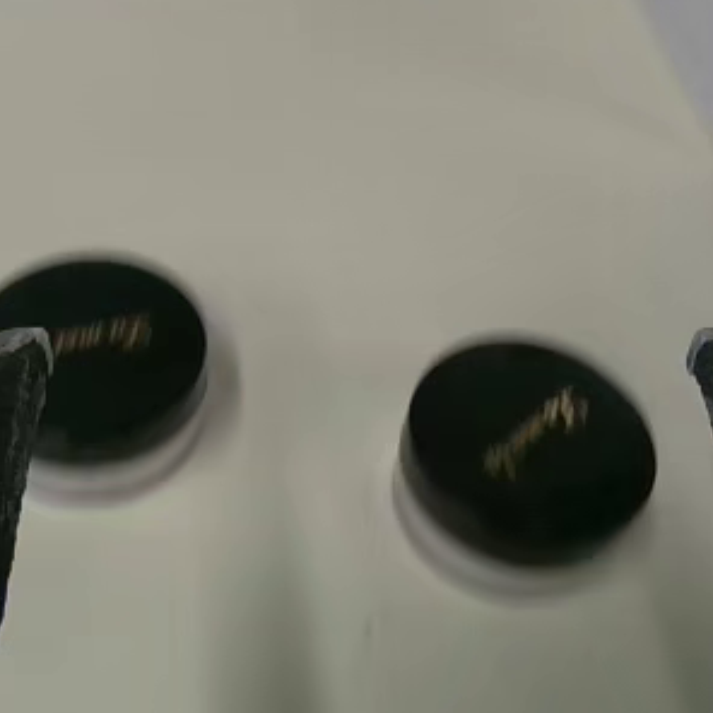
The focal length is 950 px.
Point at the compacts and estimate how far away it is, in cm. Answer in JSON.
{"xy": [95, 367], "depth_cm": 19.9}
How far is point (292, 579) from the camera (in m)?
0.195
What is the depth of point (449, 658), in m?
0.185
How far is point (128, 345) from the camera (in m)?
0.204
